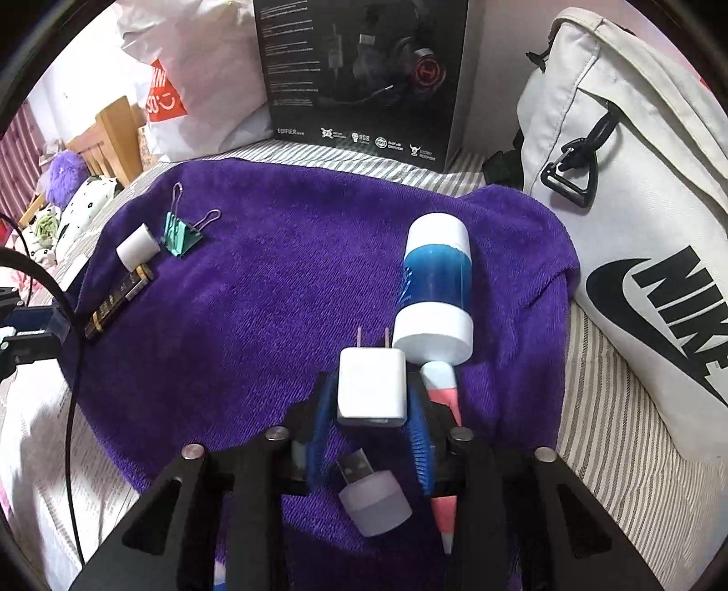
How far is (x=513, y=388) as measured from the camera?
0.118 metres

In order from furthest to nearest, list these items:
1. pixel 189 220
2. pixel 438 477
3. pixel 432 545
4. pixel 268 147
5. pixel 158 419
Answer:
1. pixel 268 147
2. pixel 189 220
3. pixel 158 419
4. pixel 432 545
5. pixel 438 477

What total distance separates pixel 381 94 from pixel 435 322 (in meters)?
0.213

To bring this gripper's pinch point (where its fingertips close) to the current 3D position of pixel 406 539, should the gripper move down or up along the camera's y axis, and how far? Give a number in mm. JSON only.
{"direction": "down", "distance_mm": 61}

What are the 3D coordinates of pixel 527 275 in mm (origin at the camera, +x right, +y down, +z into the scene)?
(87, -19, 137)

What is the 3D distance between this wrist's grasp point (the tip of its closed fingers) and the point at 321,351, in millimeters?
31

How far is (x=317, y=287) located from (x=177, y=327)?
3.68 inches

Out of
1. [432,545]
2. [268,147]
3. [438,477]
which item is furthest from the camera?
[268,147]

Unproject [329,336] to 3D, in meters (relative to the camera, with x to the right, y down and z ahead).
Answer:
(-0.021, 0.014, 0.142)

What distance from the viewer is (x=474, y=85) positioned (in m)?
0.210

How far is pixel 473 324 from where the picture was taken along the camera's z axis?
141mm

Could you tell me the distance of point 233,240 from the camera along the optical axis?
0.598ft

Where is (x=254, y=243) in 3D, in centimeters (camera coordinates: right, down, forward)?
(-8.1, -4.5, 17.9)

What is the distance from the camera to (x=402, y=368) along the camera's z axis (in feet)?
0.354

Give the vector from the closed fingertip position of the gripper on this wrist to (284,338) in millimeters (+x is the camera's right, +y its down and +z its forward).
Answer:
(-46, -21, 12)

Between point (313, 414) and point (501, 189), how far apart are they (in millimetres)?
169

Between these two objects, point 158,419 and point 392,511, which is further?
point 158,419

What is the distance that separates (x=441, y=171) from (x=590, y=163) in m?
0.157

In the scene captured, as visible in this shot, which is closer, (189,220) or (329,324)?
(329,324)

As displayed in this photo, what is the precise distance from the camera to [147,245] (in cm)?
16.1

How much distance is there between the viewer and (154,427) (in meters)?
0.110

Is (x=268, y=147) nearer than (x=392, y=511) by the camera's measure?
No

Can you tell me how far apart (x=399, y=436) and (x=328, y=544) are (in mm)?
60

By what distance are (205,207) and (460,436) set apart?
248 mm

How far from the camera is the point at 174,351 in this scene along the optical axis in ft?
0.445

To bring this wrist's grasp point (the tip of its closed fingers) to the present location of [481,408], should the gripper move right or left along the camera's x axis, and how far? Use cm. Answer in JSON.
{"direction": "right", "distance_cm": 5.1}

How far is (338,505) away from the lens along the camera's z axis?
98mm
